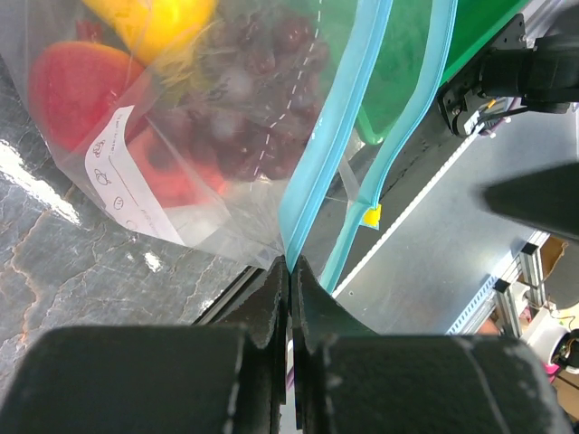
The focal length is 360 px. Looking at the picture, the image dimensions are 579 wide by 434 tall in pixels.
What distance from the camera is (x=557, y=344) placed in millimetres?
880

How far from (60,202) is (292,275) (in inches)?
9.70

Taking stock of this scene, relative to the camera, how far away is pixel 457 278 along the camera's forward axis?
26.36 inches

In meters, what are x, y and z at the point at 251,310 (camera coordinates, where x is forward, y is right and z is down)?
(0.089, -0.011, 0.023)

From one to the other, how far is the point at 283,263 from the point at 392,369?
104 mm

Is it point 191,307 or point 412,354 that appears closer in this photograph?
point 412,354

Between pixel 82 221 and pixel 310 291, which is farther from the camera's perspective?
pixel 82 221

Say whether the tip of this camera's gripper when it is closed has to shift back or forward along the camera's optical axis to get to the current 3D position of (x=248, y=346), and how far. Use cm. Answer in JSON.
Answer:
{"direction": "back", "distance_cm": 11.0}

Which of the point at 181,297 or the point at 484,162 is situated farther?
the point at 484,162

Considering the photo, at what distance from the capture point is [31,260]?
281 mm

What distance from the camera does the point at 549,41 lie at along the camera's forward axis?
0.414 m

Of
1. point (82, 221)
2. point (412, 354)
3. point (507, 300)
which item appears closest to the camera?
point (412, 354)

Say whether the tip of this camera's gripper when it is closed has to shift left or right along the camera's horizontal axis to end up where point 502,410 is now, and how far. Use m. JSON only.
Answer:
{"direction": "right", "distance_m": 0.019}

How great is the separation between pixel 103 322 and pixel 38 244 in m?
0.094

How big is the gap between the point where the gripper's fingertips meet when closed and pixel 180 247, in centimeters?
22.7

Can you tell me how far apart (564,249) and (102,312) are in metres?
1.445

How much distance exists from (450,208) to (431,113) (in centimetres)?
17.5

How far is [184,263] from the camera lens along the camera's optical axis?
1.166ft

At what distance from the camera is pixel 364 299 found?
0.532 metres

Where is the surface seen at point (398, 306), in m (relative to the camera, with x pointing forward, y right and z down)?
(0.588, 0.172, 0.145)

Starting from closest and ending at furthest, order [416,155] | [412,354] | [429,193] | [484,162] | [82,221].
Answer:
1. [412,354]
2. [82,221]
3. [416,155]
4. [429,193]
5. [484,162]

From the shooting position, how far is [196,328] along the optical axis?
34mm

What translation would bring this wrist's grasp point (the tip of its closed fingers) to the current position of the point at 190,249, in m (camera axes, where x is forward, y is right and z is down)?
(0.204, -0.102, 0.012)

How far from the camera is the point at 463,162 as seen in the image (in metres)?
0.563

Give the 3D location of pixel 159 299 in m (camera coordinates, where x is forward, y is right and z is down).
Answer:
(0.353, -0.135, 0.081)

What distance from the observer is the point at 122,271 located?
1.064 ft

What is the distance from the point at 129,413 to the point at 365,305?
1.757ft
